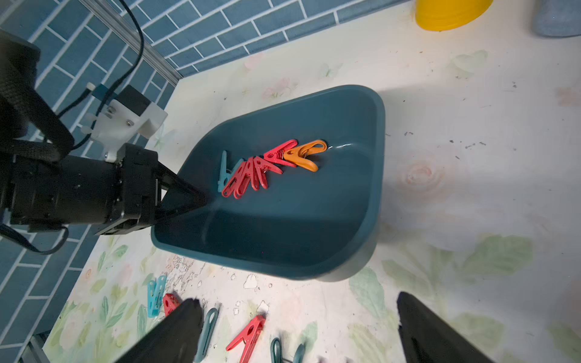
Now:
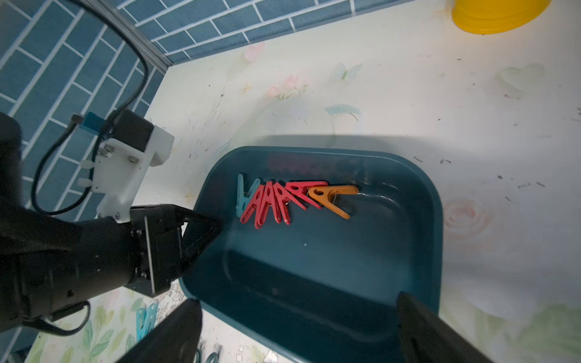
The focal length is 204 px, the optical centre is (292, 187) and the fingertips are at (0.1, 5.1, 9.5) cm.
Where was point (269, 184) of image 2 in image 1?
[250, 159]
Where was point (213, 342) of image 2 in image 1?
[214, 301]
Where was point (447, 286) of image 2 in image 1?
[408, 232]
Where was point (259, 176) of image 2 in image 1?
[243, 157]
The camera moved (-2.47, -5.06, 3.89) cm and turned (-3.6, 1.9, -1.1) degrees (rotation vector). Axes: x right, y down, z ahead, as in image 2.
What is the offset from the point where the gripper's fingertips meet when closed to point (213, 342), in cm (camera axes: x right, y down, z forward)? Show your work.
In image 1: (214, 301)
Lens distortion: small
Without the rotation = (214, 301) rotated by (3.6, -1.9, 1.1) degrees = (207, 285)
Shift in y = 285 - 342 = -57 px
Pixels from centre = 285 - 187 = 98 px
Depth = (focal length * move down - pixels from centre * move ahead) / shift = (204 * (-5.06) - 98 * 3.89) / (-57) = (-1032.24 - 381.22) / (-57) = -1413.46 / (-57) = 24.8 cm
Right of the camera ~ -9.7 cm
Down from the camera ~ 17.6 cm
From the fingertips = (right, down, depth) - fingertips = (-9.7, 17.6, 24.8) - (0.1, 5.1, 9.5) = (-9.8, 12.5, 15.3) cm
Between the fingers? no
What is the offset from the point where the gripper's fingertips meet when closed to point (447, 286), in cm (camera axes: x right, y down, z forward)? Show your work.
In image 1: (408, 232)
Lens distortion: small
Without the rotation = (408, 232) rotated by (3.6, -1.9, 1.1) degrees = (397, 220)
Shift in y = 220 - 286 = -66 px
Pixels from centre = 220 - 187 = 33 px
Depth = (focal length * move down - pixels from centre * move ahead) / shift = (204 * (-5.06) - 33 * 3.89) / (-66) = (-1032.24 - 128.37) / (-66) = -1160.61 / (-66) = 17.6 cm
Right of the camera ~ 13.3 cm
Down from the camera ~ 7.9 cm
From the fingertips = (right, down, depth) - fingertips = (13.3, 7.9, 17.6) - (0.1, 5.1, 9.5) = (13.2, 2.8, 8.1) cm
Between the fingers? no
